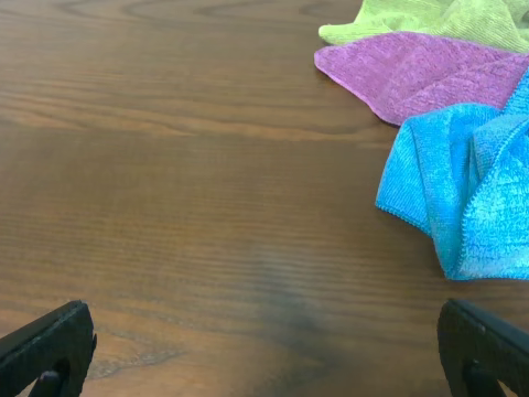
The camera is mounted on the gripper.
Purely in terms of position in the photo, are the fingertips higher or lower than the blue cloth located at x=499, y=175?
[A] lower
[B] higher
A
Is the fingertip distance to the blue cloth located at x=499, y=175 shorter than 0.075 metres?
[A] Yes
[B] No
B
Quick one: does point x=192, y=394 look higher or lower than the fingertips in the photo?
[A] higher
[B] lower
B
